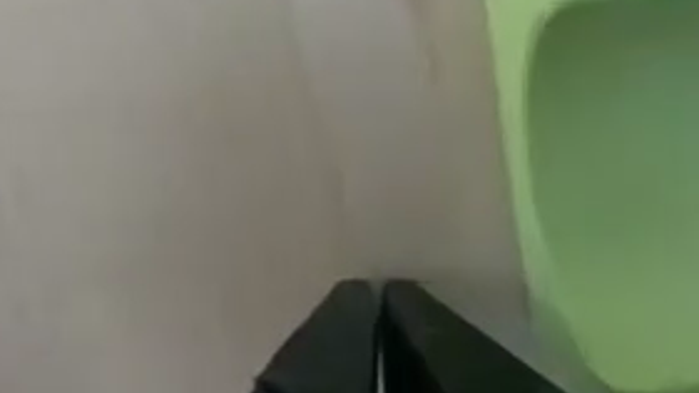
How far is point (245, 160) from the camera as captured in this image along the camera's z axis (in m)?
0.110

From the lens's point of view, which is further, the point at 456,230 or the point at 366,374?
the point at 456,230

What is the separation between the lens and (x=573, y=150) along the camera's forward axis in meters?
0.096

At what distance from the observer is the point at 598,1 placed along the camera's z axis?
80mm

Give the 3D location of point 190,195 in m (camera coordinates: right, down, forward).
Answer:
(-0.022, 0.000, 0.110)

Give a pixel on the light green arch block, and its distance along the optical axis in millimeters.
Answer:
(675, 187), 97 millimeters

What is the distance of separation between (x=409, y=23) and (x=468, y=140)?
0.059 ft

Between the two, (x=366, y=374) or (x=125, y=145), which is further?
(x=125, y=145)

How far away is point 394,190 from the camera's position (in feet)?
0.369

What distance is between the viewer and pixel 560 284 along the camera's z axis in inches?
3.78

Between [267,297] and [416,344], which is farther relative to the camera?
[267,297]

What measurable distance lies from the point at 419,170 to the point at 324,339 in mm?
35

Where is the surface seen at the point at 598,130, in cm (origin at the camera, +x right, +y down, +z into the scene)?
(2.9, -0.8, 9.5)

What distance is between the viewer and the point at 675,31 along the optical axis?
87 millimetres

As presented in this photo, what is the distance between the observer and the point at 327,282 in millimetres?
113

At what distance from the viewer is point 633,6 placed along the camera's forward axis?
0.268 ft

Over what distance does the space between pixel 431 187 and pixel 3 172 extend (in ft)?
0.193

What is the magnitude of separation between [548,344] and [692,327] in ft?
0.057
